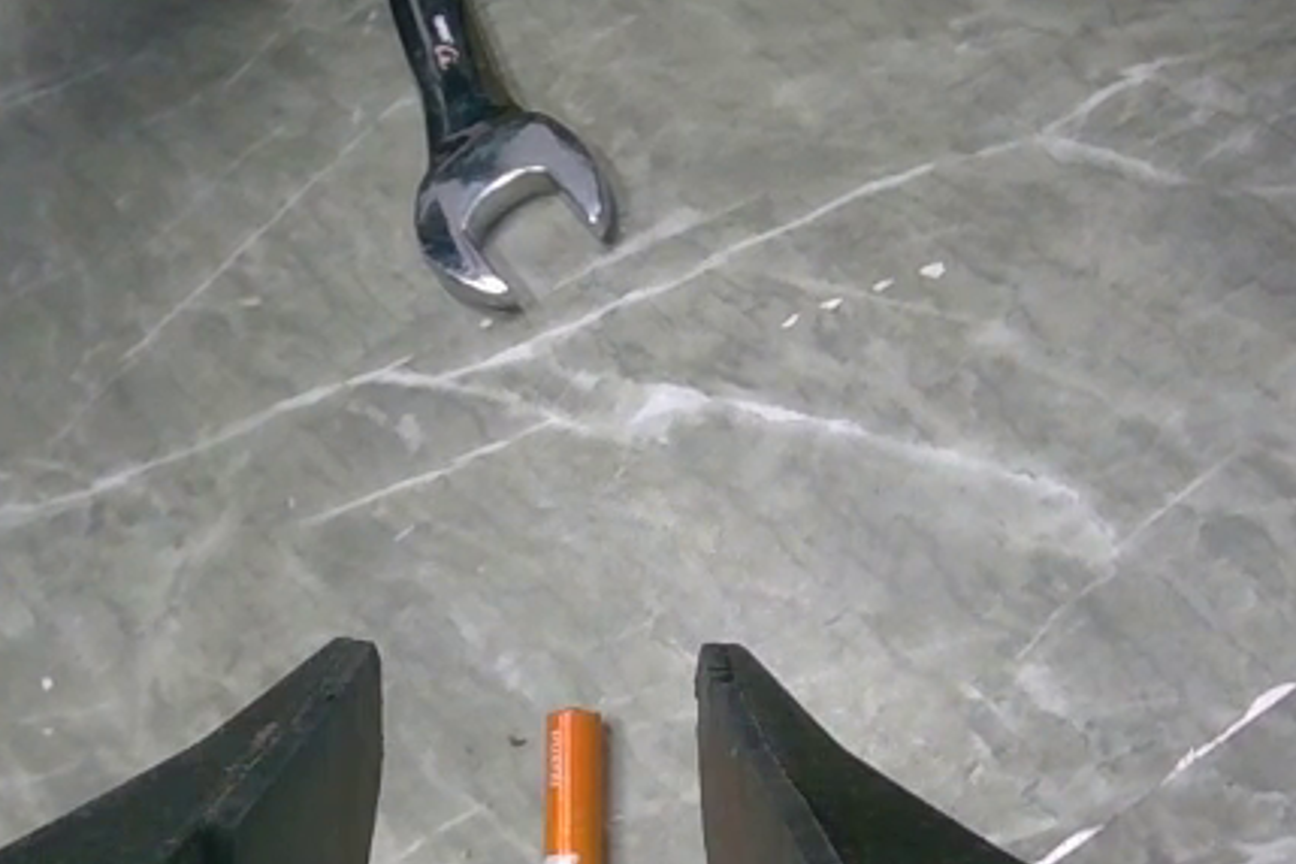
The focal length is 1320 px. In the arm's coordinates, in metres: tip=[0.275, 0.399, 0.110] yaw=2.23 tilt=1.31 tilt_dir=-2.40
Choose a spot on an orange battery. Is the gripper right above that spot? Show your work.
Orange battery: at (572, 750)
Where the gripper would land: (724, 825)
Offset right in the picture ≈ -0.026 m
Offset up in the picture ≈ 0.014 m
Picture right, in the arm's axes = (cos(yaw), sin(yaw)) = (cos(2.23), sin(2.23)) = (-0.612, 0.790)
Picture up, in the arm's axes = (-sin(yaw), cos(yaw)) = (-0.790, -0.612)
Move = offset right · picture right + offset up · picture up = -0.026 · (-0.612, 0.790) + 0.014 · (-0.790, -0.612) = (0.005, -0.029) m
New position = tip + move = (0.275, 0.399) + (0.005, -0.029) = (0.280, 0.370) m
Length of the move = √(0.005² + (-0.029)²) = 0.029 m
Lined up (within 0.02 m)? 0.029 ≥ 0.02, so no
